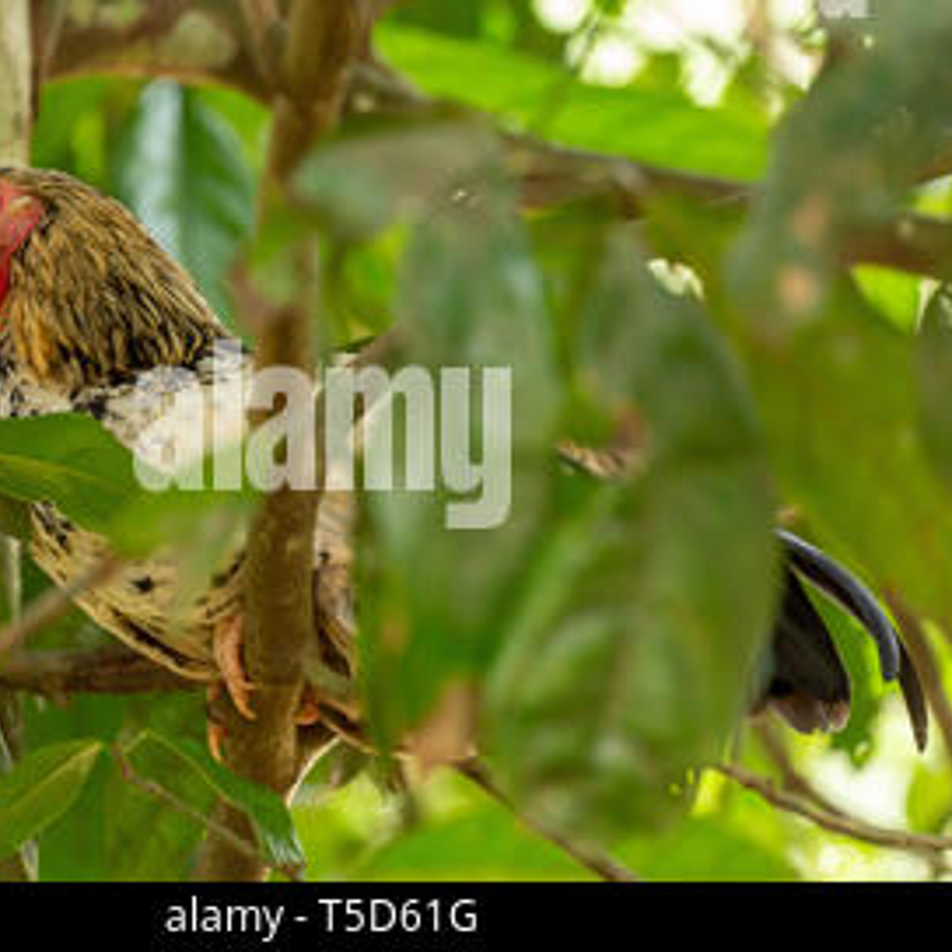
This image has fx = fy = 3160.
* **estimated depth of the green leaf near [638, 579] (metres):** 1.05
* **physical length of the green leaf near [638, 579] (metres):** 0.18
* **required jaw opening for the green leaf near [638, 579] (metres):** 0.08
